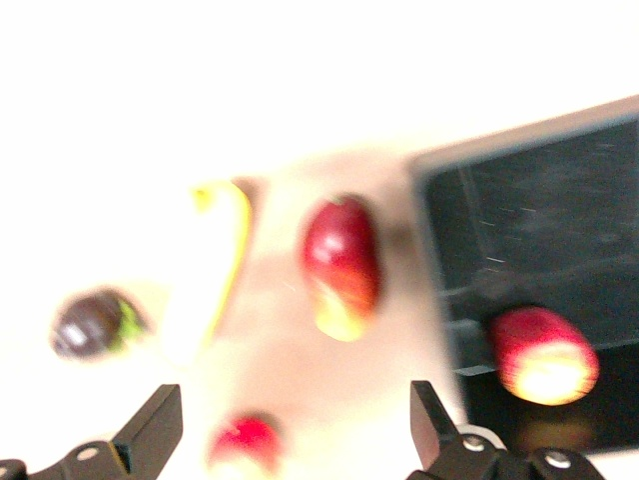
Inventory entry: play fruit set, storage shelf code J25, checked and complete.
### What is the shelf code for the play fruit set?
The shelf code is J25.

### Vertically, in the tool's frame, how far is it from the tool tip's line to the box at pixel column 539, row 210?
7.6 cm up

### What's the left-right and up-down distance between where the gripper is pointing and the dark-red-and-yellow mango-like fruit at pixel column 341, row 264?
2.4 cm to the right and 3.7 cm up

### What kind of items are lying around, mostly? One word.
Produce

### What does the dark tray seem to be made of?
Probably plastic or metal.

### Would the hand remain short of the box at pixel column 539, row 210 following a 20 cm forward move along its axis?
Nope

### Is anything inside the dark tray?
Yes, a red and yellow fruit.

